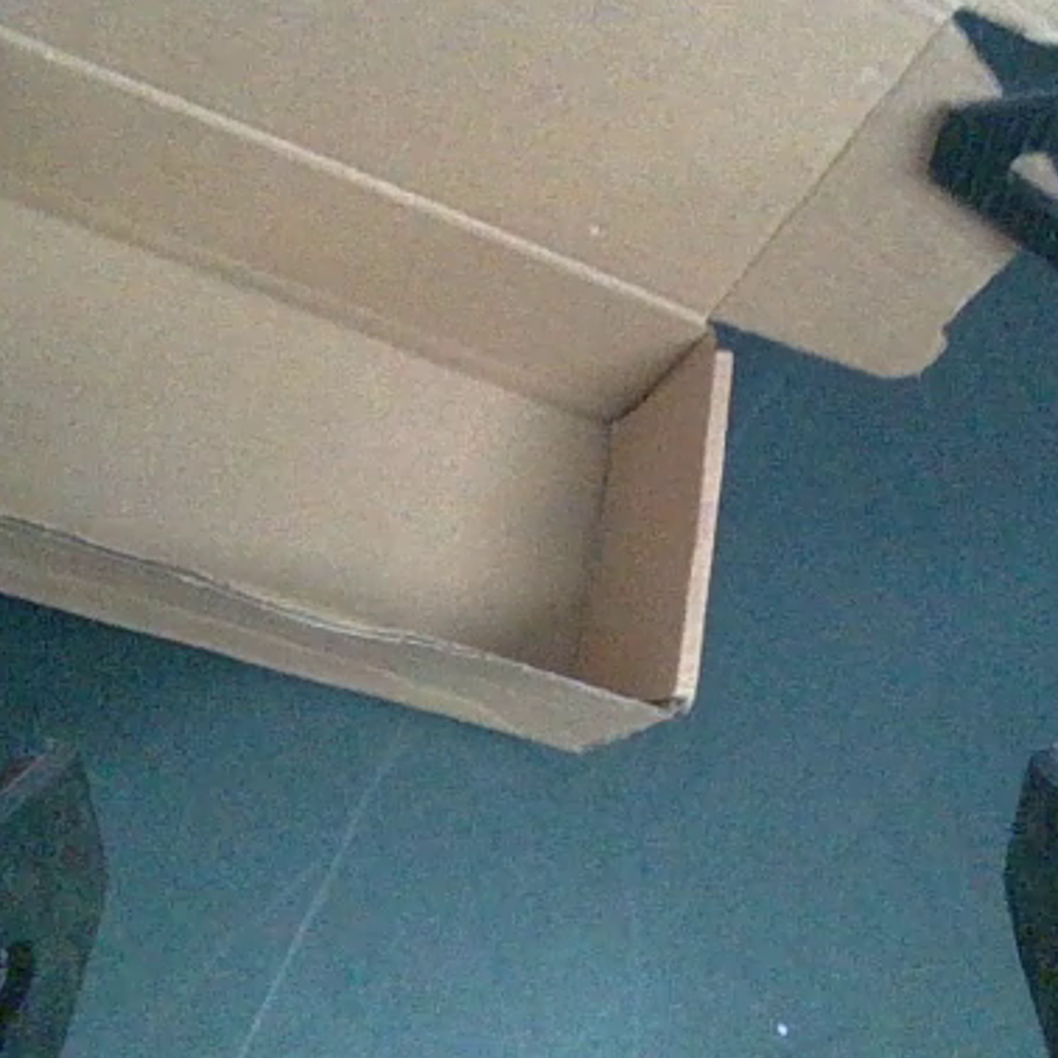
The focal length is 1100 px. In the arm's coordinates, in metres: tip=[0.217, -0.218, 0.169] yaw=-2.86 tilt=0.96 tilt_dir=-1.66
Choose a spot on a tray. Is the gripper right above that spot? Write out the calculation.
Tray: pixel (239, 435)
Going straight down, the gripper lands at: (195, 879)
Offset right in the image: about -0.005 m (measured parallel to the ground, though from here the point appears right of the landing spot)
Offset up in the image: about 0.099 m
Image right, in the arm's axes = (cos(yaw), sin(yaw)) = (cos(-2.86), sin(-2.86)) = (-0.961, -0.278)
Image up, in the arm's axes = (-sin(yaw), cos(yaw)) = (0.278, -0.961)
Move = offset right * image right + offset up * image up = -0.005 * (-0.961, -0.278) + 0.099 * (0.278, -0.961) = (0.032, -0.094) m
Goal = tip + move = (0.217, -0.218) + (0.032, -0.094) = (0.249, -0.312) m
Length of the move = sqrt(0.032^2 + (-0.094)^2) = 0.099 m
Lined up (within 0.02 m)? 0.099 >= 0.02, so no
